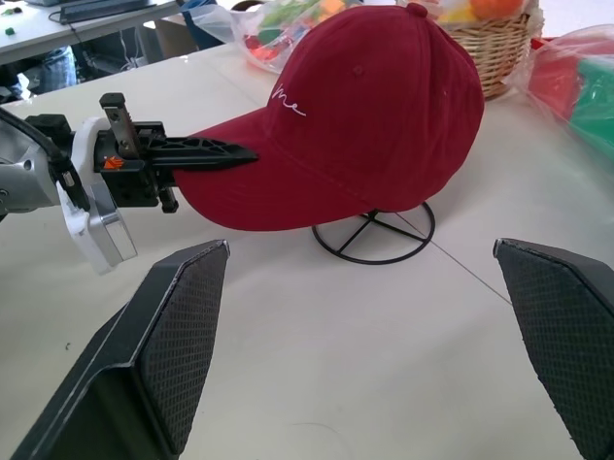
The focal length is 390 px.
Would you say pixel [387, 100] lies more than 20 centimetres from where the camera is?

yes

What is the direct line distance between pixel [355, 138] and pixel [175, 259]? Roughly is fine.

I'd say 22 centimetres.

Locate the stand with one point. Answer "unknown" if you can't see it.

[377, 233]

